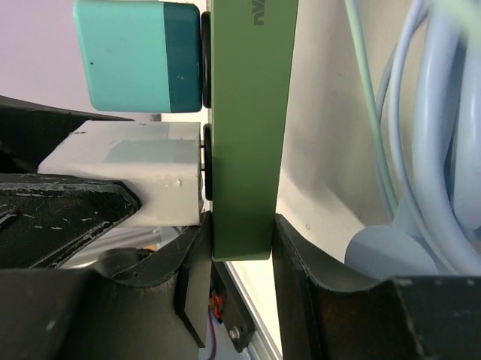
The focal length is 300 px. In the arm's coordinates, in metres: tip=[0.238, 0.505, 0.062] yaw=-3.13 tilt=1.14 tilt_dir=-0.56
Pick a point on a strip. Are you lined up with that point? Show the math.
Strip: at (244, 151)
Going straight down, the gripper lands at: (322, 199)
Error right in the image ≈ 0.015 m (measured in the arm's xy plane; from this camera angle, the point appears left of the landing spot)
Error up in the image ≈ 0.041 m
Image right, in the arm's axes = (cos(yaw), sin(yaw)) = (cos(-3.13), sin(-3.13)) = (-1.000, -0.012)
Image up, in the arm's axes = (-sin(yaw), cos(yaw)) = (0.012, -1.000)
Move = error right · image right + error up · image up = 0.015 · (-1.000, -0.012) + 0.041 · (0.012, -1.000) = (-0.015, -0.041) m
New position = tip + move = (0.238, 0.505) + (-0.015, -0.041) = (0.223, 0.464) m
Distance to move = √((-0.015)² + (-0.041)²) = 0.044 m
Lined up (within 0.02 m)? 0.044 ≥ 0.02, so no
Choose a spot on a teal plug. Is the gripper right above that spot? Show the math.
Teal plug: at (135, 56)
Going straight down, the gripper lands at: (322, 199)
Error right in the image ≈ -0.007 m
Error up in the image ≈ 0.076 m
Image right, in the arm's axes = (cos(yaw), sin(yaw)) = (cos(-3.13), sin(-3.13)) = (-1.000, -0.012)
Image up, in the arm's axes = (-sin(yaw), cos(yaw)) = (0.012, -1.000)
Move = error right · image right + error up · image up = -0.007 · (-1.000, -0.012) + 0.076 · (0.012, -1.000) = (0.008, -0.076) m
New position = tip + move = (0.238, 0.505) + (0.008, -0.076) = (0.246, 0.429) m
Distance to move = √(0.008² + (-0.076)²) = 0.076 m
Lined up (within 0.02 m)? 0.076 ≥ 0.02, so no
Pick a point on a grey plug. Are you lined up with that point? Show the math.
Grey plug: at (127, 176)
Going straight down, the gripper lands at: (322, 199)
Error right in the image ≈ 0.010 m (measured in the arm's xy plane; from this camera angle, the point appears left of the landing spot)
Error up in the image ≈ 0.036 m
Image right, in the arm's axes = (cos(yaw), sin(yaw)) = (cos(-3.13), sin(-3.13)) = (-1.000, -0.012)
Image up, in the arm's axes = (-sin(yaw), cos(yaw)) = (0.012, -1.000)
Move = error right · image right + error up · image up = 0.010 · (-1.000, -0.012) + 0.036 · (0.012, -1.000) = (-0.010, -0.036) m
New position = tip + move = (0.238, 0.505) + (-0.010, -0.036) = (0.228, 0.469) m
Distance to move = √((-0.010)² + (-0.036)²) = 0.037 m
Lined up (within 0.02 m)? 0.037 ≥ 0.02, so no
